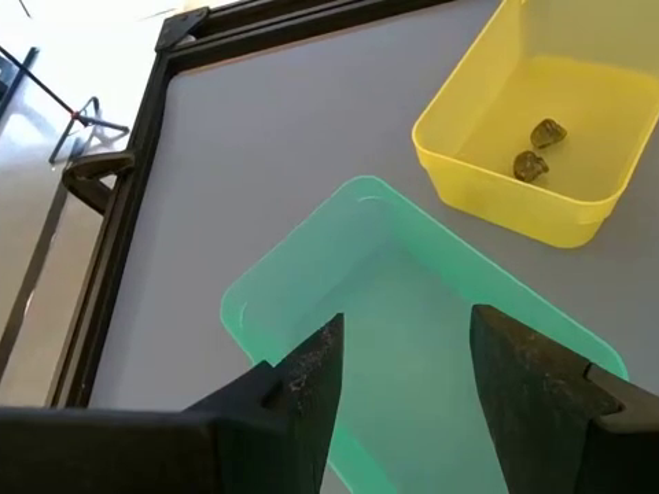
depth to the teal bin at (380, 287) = 12.1 inches
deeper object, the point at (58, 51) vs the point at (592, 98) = The point at (58, 51)
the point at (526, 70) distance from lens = 14.0 inches
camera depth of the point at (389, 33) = 17.0 inches
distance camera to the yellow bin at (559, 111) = 12.9 inches
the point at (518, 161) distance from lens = 12.2 inches
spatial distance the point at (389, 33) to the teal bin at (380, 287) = 10.6 inches
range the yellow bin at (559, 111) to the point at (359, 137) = 6.3 inches
